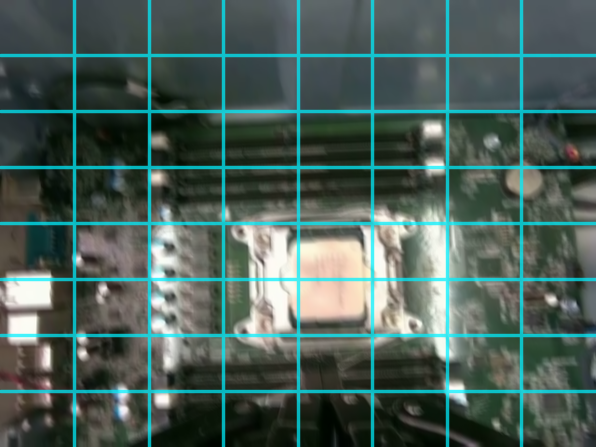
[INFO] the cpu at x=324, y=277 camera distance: 0.20 m
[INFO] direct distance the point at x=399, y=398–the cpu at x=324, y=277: 0.08 m
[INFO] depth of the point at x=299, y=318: 0.20 m
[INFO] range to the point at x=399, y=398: 0.20 m
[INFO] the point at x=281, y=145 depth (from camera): 0.21 m
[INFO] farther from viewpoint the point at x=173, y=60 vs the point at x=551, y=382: The point at x=551, y=382
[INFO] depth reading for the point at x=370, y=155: 0.21 m
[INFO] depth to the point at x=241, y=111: 0.21 m
